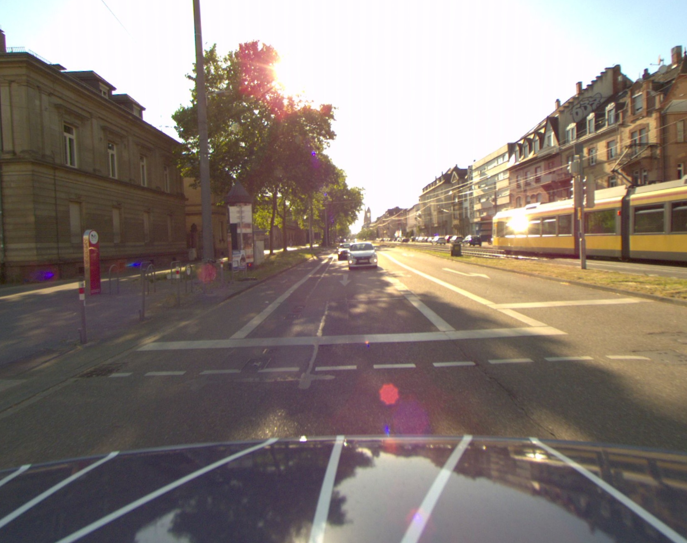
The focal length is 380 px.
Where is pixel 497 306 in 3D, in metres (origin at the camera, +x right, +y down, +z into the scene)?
(3.54, 0.78, 8.77)

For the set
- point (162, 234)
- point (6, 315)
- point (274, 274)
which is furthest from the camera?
point (162, 234)

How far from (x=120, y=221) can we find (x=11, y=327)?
54.6ft

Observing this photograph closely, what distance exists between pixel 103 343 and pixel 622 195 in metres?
20.2

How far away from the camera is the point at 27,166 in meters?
15.9

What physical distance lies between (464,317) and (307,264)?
22068 mm

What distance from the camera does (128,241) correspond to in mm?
23257

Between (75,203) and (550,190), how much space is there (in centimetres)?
5083

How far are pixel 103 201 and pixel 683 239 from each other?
1059 inches

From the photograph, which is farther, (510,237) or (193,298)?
(510,237)

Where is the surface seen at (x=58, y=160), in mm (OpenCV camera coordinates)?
(-13727, -5359, 17731)

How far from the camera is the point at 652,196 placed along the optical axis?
49.1ft

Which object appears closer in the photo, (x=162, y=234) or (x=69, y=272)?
(x=69, y=272)

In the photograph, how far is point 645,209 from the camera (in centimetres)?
1533

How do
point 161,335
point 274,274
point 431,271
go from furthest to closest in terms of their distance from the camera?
point 274,274 > point 431,271 > point 161,335

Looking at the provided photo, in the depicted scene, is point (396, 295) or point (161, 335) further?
point (396, 295)

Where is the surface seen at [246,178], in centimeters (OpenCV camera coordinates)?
(-778, -748, 2965)

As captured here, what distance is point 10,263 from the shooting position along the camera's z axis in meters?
16.3

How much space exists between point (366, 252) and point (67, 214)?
1528 centimetres

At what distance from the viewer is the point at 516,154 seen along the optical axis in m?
56.6

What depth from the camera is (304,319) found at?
8.39 m

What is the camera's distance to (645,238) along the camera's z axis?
50.5 feet

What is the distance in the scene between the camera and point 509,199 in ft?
197
